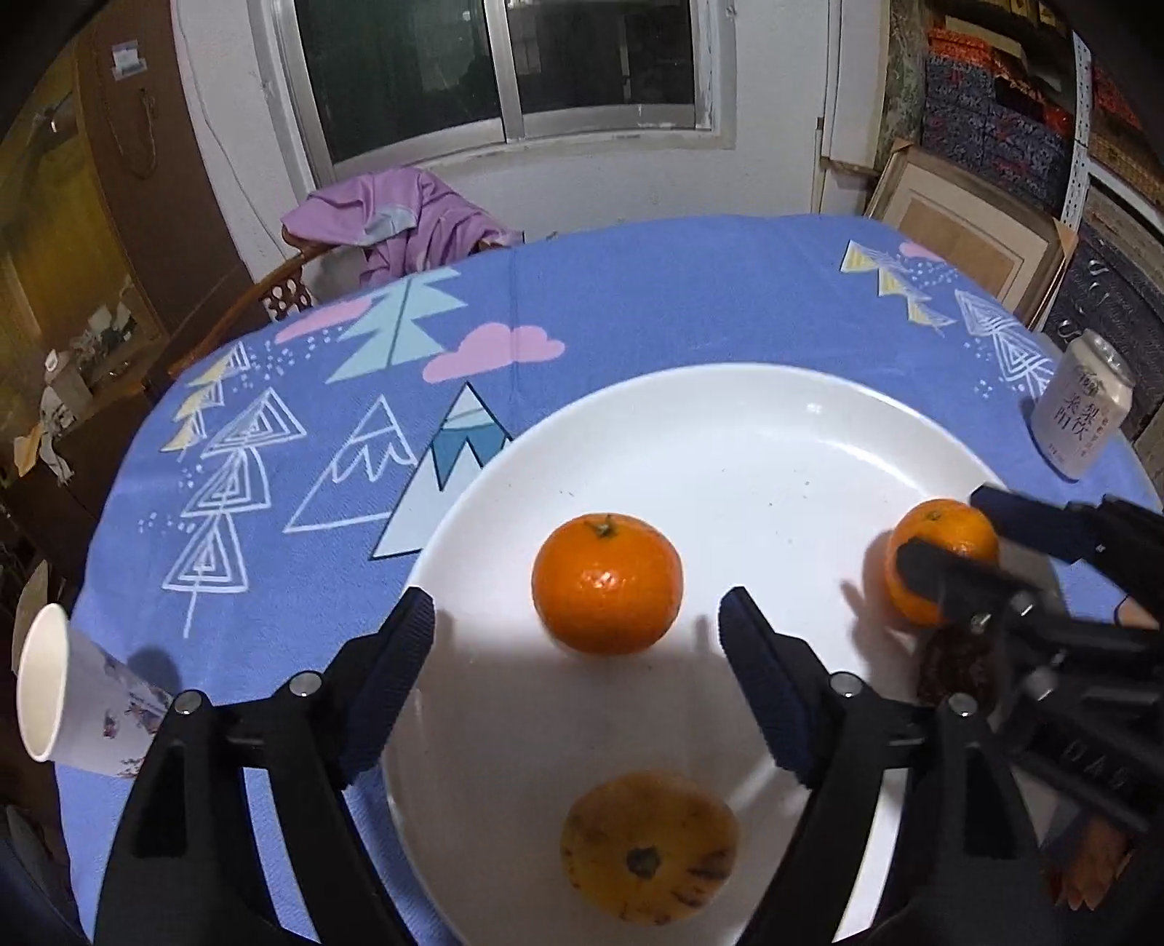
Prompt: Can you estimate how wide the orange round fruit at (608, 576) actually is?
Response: roughly 4.5 cm

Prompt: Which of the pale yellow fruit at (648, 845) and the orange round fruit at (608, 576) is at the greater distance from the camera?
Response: the orange round fruit

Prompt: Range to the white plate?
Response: roughly 18.0 cm

